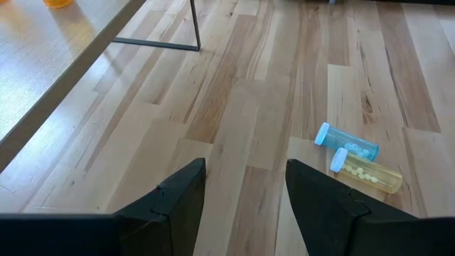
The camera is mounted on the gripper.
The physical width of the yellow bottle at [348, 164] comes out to 0.9 inches.
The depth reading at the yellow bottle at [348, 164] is 9.6 inches.
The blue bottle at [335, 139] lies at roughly 10.1 inches from the camera.
